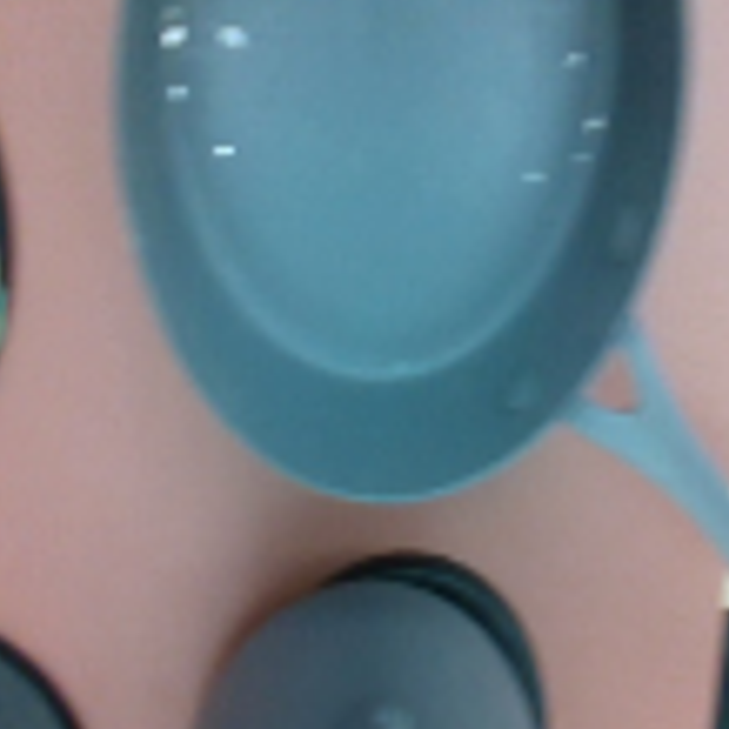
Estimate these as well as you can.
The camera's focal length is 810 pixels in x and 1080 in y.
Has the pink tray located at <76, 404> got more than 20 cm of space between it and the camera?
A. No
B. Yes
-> B. Yes
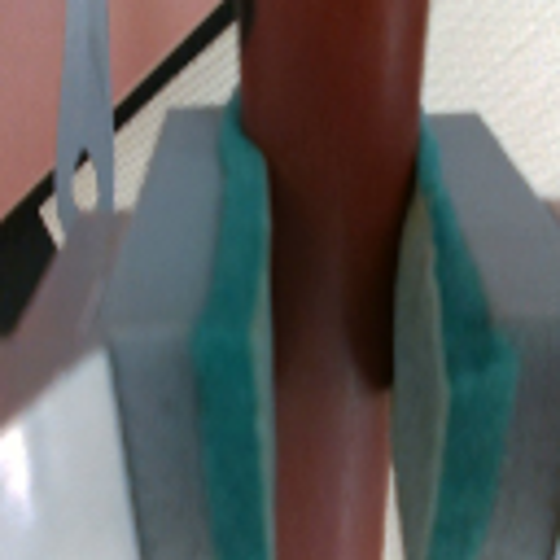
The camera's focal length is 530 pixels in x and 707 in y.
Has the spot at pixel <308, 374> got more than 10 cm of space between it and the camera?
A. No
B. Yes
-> A. No
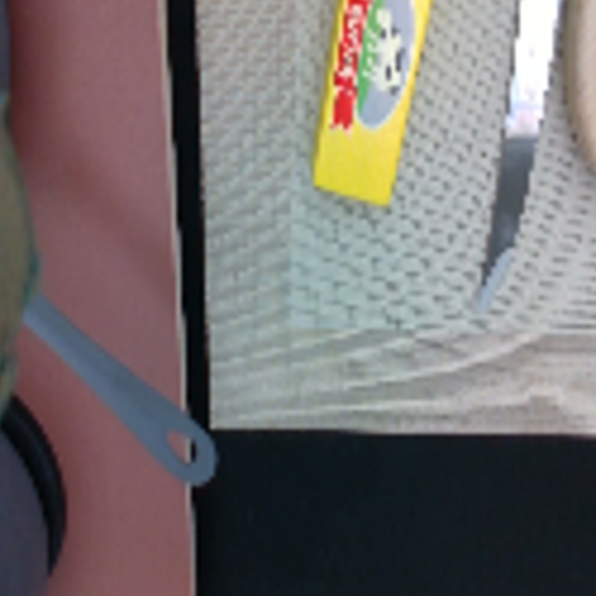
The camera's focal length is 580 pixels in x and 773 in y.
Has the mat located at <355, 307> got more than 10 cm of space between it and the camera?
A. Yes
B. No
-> A. Yes
